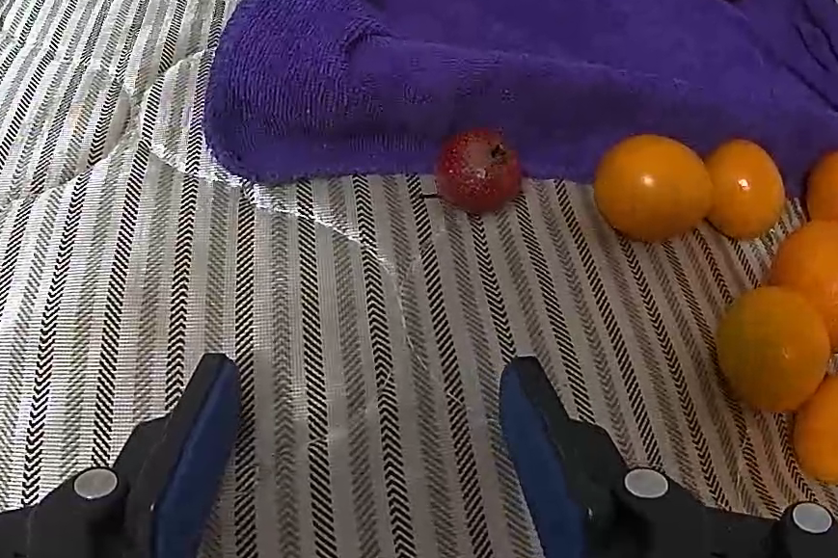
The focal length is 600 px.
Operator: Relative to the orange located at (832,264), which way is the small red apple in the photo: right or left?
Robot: left
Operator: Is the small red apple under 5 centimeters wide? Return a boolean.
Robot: true
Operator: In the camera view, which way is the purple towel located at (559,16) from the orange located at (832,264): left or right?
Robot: left
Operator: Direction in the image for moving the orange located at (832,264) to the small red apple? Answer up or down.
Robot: up
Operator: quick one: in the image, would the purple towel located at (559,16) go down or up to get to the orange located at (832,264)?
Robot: down
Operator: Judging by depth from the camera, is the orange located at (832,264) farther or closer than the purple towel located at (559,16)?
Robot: closer
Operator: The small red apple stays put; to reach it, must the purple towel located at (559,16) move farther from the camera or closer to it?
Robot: closer
